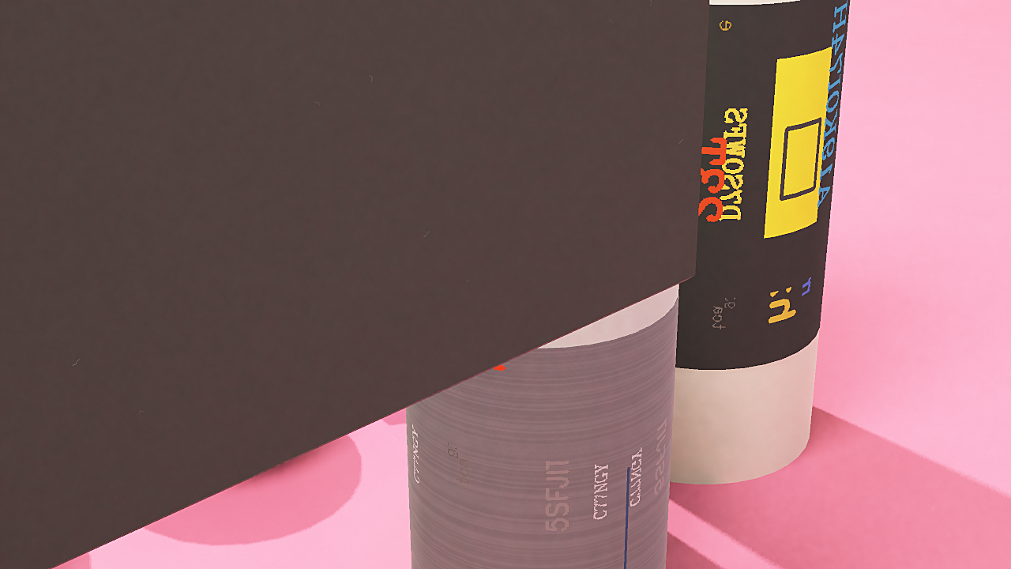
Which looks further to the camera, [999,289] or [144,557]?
[999,289]

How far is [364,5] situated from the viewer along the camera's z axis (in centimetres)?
20.4

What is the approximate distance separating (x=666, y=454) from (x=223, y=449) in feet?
0.479

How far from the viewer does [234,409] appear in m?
0.210

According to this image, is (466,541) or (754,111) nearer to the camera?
(466,541)

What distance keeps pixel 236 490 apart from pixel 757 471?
0.526 feet

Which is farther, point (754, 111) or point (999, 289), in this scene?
point (999, 289)

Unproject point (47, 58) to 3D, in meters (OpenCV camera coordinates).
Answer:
(-0.052, -0.026, 0.174)

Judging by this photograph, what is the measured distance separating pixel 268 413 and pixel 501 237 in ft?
0.155

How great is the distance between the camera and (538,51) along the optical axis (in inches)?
9.07

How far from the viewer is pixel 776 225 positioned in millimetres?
437

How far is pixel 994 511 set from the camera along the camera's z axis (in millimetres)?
456

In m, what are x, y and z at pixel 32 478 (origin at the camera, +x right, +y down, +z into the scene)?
(-0.059, 0.024, 0.191)

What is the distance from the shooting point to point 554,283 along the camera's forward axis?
25.0 cm

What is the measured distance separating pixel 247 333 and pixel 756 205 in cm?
24.9

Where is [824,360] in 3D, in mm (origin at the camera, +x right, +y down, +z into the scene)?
(114, 27, 542)

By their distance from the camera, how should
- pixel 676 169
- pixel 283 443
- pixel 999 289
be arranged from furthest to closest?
1. pixel 999 289
2. pixel 676 169
3. pixel 283 443

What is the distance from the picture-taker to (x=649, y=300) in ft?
1.017

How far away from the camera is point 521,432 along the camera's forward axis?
312mm

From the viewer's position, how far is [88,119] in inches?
7.11

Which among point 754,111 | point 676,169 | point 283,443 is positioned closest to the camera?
point 283,443

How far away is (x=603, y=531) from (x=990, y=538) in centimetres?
16.9
